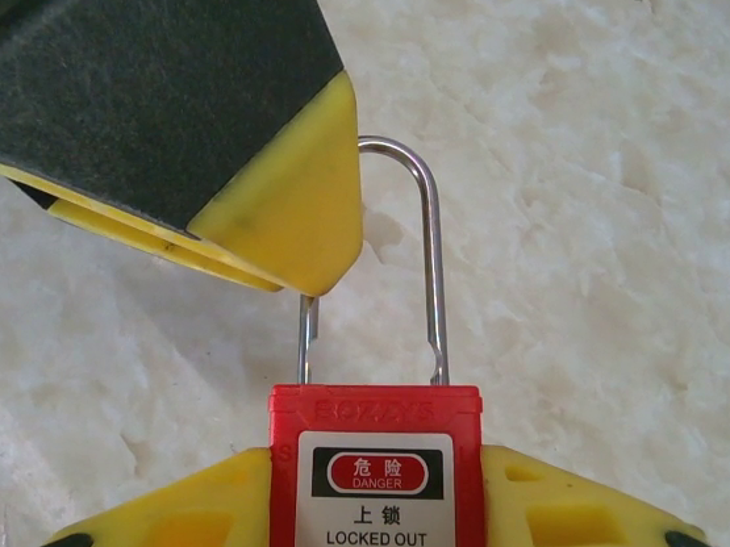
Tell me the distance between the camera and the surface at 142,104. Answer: About 2.7 in.
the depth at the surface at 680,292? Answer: About 13.7 in.
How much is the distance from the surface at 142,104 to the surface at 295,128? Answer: About 0.8 in.
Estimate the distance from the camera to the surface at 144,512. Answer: About 2.6 in.
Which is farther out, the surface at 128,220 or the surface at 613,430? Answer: The surface at 613,430.
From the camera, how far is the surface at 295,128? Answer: About 3.1 in.
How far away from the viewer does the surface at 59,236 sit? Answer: About 12.2 in.
